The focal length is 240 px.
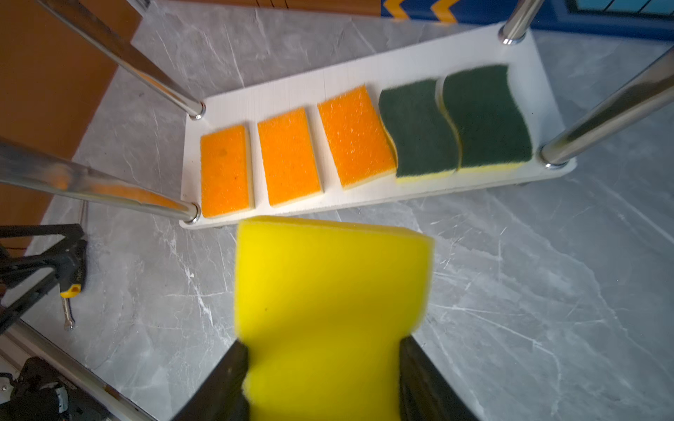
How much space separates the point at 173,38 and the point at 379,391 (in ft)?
2.364

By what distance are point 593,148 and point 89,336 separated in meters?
0.833

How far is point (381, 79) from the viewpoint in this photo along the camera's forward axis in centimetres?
32.7

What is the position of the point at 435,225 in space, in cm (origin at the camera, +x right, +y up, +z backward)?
(15.0, -2.6, -33.5)

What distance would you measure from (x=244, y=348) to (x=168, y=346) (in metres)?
0.415

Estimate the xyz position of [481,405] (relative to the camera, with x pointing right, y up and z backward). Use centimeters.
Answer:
(18.1, -22.2, -28.2)

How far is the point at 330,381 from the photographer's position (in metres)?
0.083

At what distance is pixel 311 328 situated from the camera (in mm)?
85

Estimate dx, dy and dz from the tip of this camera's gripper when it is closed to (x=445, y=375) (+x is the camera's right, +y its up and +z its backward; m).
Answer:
(0.144, -0.148, -0.201)

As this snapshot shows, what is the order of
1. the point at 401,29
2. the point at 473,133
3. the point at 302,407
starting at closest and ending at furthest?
the point at 302,407 → the point at 473,133 → the point at 401,29

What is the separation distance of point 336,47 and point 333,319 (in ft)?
1.539

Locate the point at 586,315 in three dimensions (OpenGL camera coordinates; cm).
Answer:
(30.2, -12.0, -27.9)

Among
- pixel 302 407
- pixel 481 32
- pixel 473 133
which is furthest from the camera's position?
pixel 481 32

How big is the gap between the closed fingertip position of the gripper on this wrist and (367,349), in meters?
0.017

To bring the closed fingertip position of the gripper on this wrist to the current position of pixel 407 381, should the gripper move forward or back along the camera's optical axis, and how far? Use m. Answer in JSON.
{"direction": "back", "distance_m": 0.019}

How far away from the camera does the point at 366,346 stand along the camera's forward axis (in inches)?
3.31

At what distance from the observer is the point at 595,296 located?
280 millimetres

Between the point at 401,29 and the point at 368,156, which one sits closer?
the point at 368,156

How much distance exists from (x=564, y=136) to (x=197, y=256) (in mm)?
513

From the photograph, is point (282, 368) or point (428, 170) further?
point (428, 170)

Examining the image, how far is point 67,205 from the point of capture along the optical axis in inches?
19.50

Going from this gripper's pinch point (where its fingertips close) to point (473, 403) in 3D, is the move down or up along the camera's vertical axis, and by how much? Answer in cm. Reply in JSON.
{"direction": "down", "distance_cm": 17.1}

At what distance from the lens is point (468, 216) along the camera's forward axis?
32.8 cm

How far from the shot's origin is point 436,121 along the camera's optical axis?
0.271m

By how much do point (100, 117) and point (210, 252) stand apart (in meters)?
0.425

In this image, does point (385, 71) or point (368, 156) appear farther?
point (385, 71)

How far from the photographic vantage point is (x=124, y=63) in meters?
0.279
